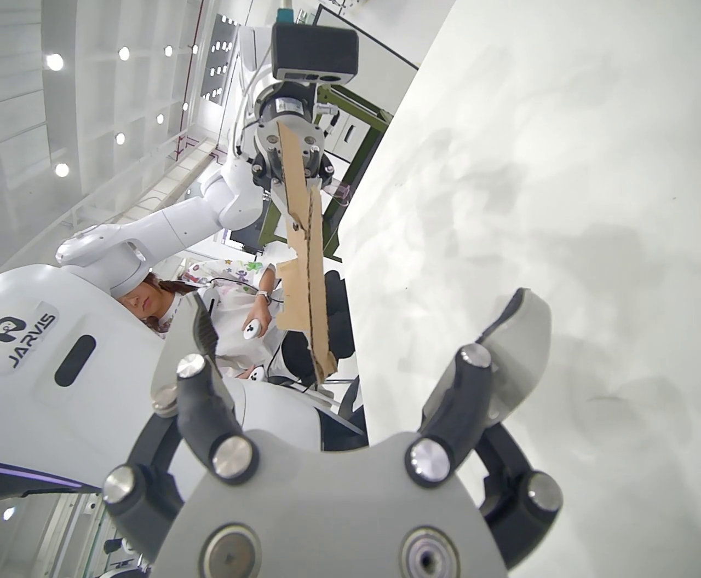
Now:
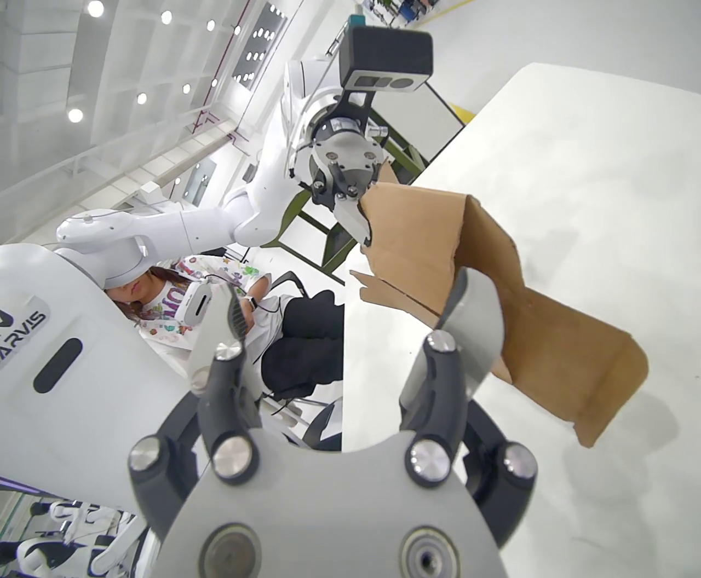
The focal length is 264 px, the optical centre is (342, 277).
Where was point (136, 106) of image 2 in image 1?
[117, 147]
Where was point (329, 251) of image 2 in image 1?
[326, 234]
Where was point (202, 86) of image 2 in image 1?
[175, 112]
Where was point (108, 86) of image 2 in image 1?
[85, 134]
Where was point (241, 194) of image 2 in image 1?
[217, 179]
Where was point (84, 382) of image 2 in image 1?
[102, 373]
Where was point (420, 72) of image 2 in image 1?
moved
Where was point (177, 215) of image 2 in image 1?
[160, 214]
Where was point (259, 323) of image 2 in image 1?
[273, 314]
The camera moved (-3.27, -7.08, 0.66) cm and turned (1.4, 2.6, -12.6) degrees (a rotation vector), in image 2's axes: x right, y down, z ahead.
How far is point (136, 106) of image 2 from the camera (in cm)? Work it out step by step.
In image 1: (117, 147)
Lens distortion: too large to triangulate
Estimated depth ≈ 466.6 cm
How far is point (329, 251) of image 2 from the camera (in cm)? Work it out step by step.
In image 1: (326, 234)
Lens distortion: small
Corrected for the turn = (326, 234) rotated by (-1.4, -2.6, 12.6) degrees = (323, 237)
Shift in y = 237 - 251 = -14 px
Pixels from centre = 237 - 277 = -40 px
Depth = (focal length · move down - pixels from centre · move ahead) / shift = (264 · (-7.08) - (-40) · 0.66) / (-14) = (-1869.12 - (-26.4)) / (-14) = -1842.72 / (-14) = 131.6 cm
